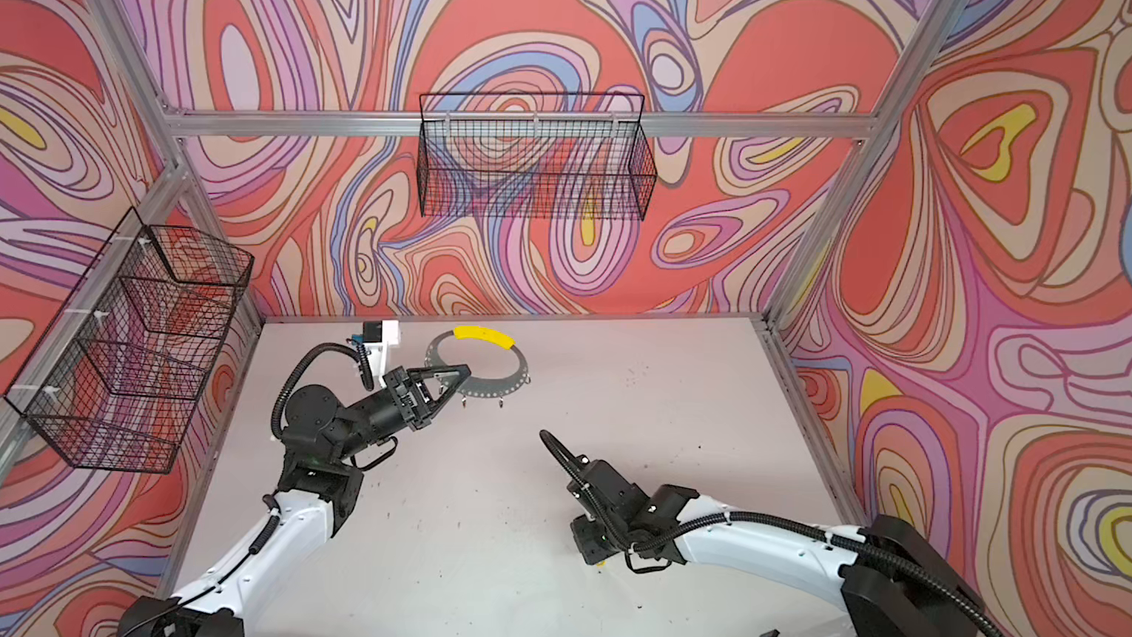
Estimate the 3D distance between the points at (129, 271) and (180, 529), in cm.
46.1
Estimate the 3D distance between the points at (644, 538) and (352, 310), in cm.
88.4
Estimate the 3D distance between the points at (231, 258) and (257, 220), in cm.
23.3
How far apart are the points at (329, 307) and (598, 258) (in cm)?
62.2
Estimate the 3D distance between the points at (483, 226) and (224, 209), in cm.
50.6
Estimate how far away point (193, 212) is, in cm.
102.9
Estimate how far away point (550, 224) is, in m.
1.11
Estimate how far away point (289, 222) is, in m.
1.09
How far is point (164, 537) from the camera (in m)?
0.93
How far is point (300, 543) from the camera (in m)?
0.55
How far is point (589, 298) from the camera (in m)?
1.24
